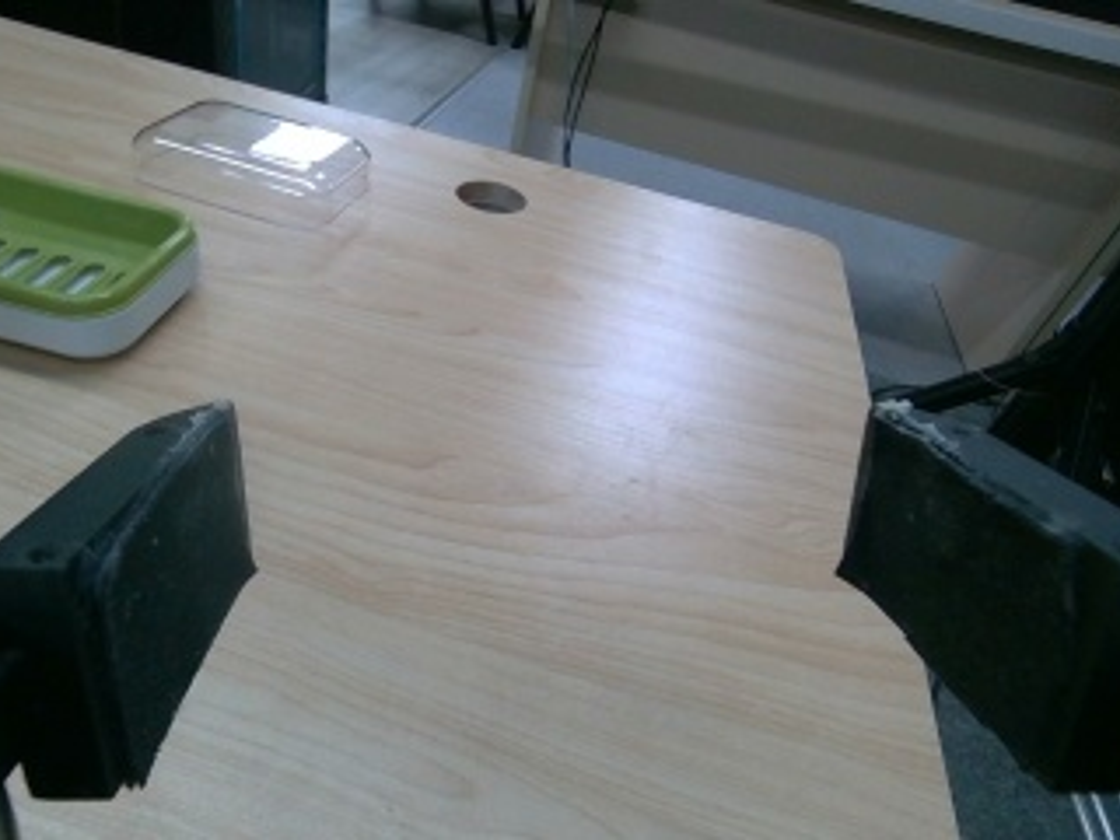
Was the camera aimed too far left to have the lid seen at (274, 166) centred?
no
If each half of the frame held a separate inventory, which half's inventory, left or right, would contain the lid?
left
